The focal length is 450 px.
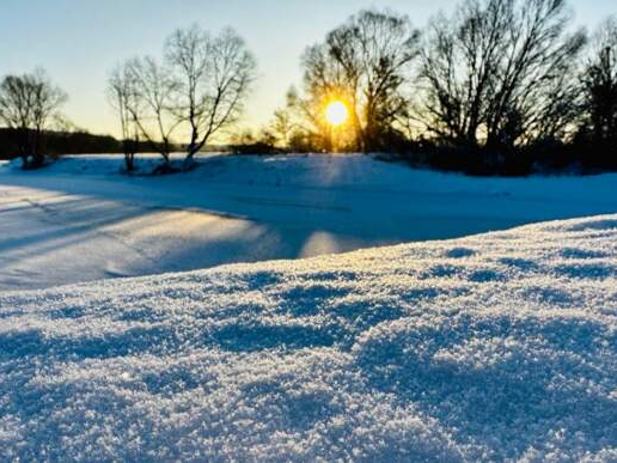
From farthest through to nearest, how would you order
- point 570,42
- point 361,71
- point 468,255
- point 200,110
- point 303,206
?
point 361,71, point 200,110, point 570,42, point 303,206, point 468,255

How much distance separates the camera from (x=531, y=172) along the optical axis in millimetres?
16611

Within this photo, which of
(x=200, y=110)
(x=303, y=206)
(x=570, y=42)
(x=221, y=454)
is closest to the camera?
(x=221, y=454)

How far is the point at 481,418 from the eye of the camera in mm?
1135

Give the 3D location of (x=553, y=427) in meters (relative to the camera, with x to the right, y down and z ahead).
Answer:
(0.58, 0.47, 1.09)

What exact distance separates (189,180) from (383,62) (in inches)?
637

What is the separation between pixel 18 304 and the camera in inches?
89.7

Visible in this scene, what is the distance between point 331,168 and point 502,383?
18.3m

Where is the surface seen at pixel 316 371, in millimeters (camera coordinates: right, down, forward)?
(23, 417, 1350)

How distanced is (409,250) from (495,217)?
7.81m

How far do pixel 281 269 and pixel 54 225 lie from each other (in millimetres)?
7719

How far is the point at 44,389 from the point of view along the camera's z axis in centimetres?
133

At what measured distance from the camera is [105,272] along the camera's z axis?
533 cm

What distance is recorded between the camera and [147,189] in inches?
673

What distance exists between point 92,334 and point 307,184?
16440mm

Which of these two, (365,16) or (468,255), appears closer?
(468,255)

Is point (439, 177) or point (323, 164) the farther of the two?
point (323, 164)

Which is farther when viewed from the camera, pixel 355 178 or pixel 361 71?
pixel 361 71

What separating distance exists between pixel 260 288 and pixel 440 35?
907 inches

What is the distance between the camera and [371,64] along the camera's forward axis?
3065 centimetres

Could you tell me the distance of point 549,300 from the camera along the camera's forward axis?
1740 mm

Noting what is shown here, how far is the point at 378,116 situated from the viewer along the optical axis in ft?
96.7

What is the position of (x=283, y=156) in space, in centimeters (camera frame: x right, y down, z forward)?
(-125, -381, 2291)
